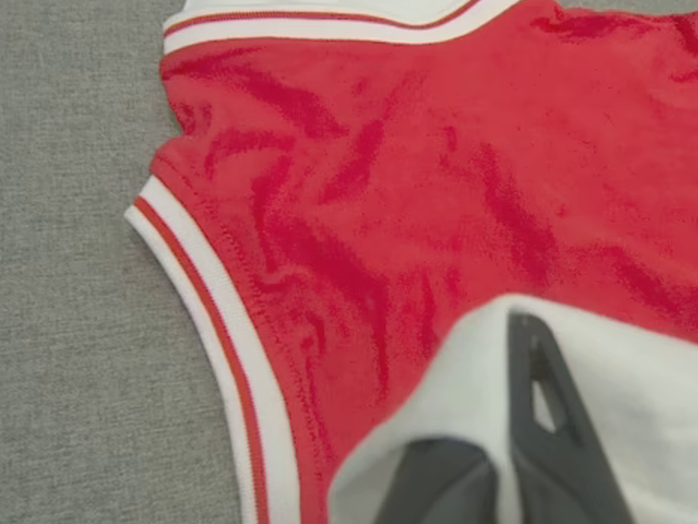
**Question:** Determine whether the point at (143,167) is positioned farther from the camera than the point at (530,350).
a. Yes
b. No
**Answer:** a

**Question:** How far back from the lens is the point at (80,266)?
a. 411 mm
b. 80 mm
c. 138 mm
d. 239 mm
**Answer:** d

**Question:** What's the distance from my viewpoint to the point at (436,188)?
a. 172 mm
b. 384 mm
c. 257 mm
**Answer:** c

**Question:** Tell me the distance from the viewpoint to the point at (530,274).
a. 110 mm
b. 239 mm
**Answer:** b

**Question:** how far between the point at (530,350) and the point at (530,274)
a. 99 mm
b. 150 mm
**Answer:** b

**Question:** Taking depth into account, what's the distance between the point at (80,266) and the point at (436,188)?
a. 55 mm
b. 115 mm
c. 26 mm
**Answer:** b

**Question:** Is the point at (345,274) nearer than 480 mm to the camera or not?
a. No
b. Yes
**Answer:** b

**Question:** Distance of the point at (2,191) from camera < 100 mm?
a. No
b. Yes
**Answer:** a

